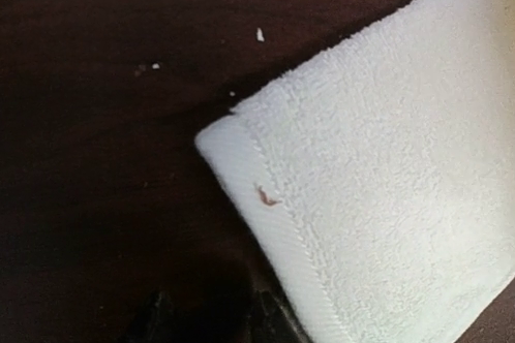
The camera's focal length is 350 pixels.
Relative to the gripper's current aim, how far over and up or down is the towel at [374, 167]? 5.3 cm right / 3.2 cm up
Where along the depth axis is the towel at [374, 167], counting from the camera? About 10.4 cm
